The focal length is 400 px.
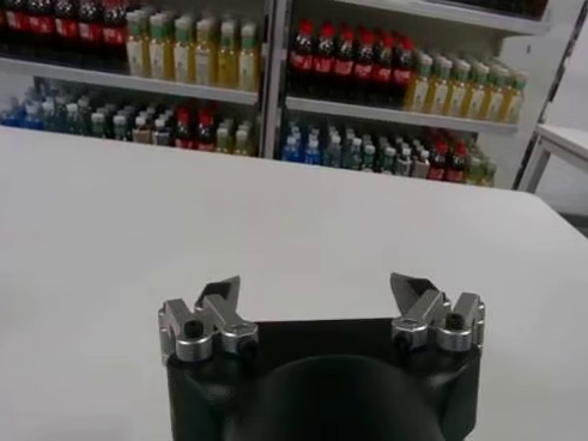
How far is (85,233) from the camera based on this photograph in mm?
432

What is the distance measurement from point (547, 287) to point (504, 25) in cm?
122.0

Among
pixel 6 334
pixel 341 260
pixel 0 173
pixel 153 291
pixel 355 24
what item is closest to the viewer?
pixel 6 334

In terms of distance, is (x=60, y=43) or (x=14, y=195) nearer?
(x=14, y=195)

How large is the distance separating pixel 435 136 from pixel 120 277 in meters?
1.517

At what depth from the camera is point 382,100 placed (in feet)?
4.726

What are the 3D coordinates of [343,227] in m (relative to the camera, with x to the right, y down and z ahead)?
(0.063, 0.008, 0.502)

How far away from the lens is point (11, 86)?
154.0 centimetres

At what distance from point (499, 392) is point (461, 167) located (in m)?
1.363

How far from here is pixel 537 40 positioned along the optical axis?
138.1 cm

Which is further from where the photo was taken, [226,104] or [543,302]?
[226,104]

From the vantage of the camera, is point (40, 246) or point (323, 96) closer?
point (40, 246)

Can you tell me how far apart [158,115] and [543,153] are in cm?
138.7

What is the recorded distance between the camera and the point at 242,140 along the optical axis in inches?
58.34

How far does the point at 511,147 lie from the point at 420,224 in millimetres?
1317

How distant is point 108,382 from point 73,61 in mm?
1398

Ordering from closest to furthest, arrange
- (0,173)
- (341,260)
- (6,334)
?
(6,334), (341,260), (0,173)

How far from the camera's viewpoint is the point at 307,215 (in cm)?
52.0

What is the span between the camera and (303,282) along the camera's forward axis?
39.9cm

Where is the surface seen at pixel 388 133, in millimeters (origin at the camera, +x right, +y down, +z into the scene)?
(410, -374, 1690)

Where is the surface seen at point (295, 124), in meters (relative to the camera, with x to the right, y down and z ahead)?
(0.008, -0.395, 1.639)

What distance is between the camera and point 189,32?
1344 mm

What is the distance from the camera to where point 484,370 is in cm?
31.9
